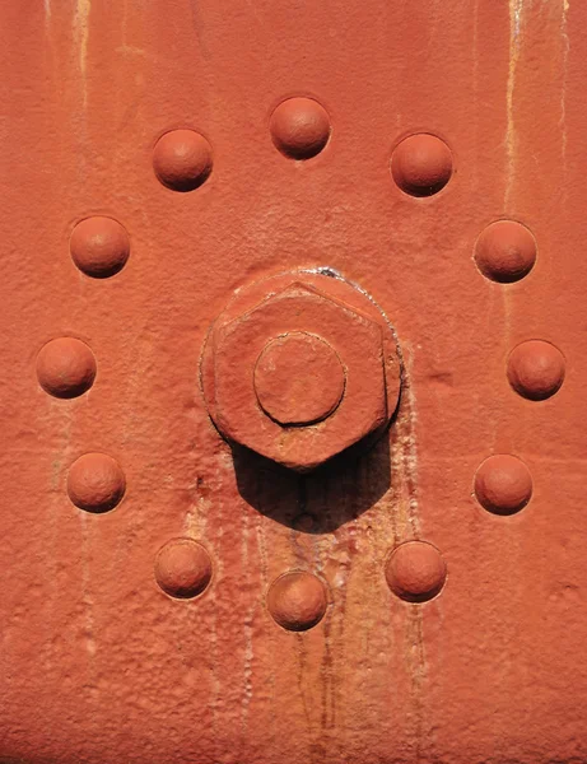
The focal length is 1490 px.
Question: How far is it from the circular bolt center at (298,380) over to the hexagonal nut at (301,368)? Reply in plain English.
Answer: Roughly 0.6 cm.

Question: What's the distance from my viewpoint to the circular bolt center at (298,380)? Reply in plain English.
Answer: 76.1 cm from the camera.

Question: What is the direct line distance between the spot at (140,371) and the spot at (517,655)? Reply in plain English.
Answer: Estimated: 25.7 cm.

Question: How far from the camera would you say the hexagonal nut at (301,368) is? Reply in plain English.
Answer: 76.2 cm or so.

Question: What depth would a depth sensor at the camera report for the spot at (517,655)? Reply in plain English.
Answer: Roughly 81.3 cm from the viewpoint.

